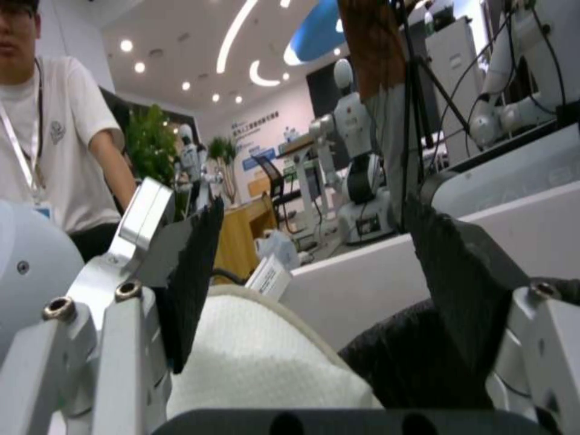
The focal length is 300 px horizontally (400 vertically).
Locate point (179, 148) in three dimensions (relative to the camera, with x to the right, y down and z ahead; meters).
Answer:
(-1.527, -0.700, 3.964)

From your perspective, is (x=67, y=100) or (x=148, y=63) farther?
(x=148, y=63)

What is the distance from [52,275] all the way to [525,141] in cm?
97.5

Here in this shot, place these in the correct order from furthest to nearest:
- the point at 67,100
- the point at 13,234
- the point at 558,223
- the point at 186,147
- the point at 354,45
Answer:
1. the point at 186,147
2. the point at 354,45
3. the point at 67,100
4. the point at 558,223
5. the point at 13,234

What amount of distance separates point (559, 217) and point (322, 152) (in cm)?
186.8

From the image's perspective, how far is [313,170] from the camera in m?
2.598

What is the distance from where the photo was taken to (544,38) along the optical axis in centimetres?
73.1

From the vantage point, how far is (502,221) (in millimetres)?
373

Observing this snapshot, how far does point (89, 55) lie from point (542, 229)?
16.495 ft

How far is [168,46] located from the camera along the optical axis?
15.417 ft

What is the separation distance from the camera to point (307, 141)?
2308 mm

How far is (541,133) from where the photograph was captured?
0.756 m

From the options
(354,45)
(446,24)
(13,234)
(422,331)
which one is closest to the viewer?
(13,234)

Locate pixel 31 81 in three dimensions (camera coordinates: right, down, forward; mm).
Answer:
(-830, -323, 923)

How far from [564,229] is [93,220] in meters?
1.218

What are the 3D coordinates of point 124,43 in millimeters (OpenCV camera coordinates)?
(-2558, -1989, 4432)

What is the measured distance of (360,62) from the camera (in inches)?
63.90

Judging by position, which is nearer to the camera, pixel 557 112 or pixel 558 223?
pixel 558 223

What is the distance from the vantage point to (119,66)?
4.785 m

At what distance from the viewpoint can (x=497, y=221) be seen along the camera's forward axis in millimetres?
375

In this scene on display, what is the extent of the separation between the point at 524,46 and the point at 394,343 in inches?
34.21

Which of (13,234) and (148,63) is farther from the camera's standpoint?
(148,63)

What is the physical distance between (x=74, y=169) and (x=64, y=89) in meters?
0.206
